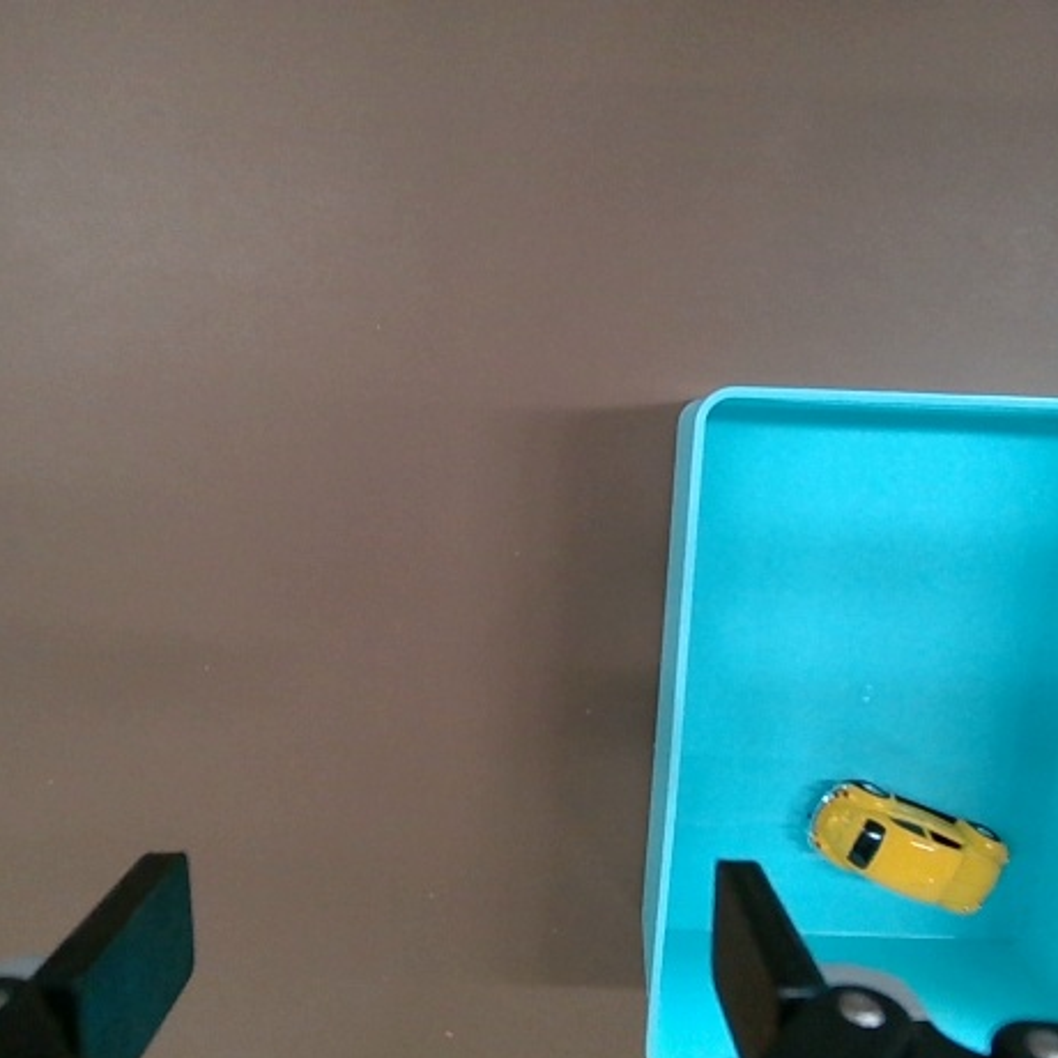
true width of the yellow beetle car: 1.8 inches.
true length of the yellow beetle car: 3.8 inches.
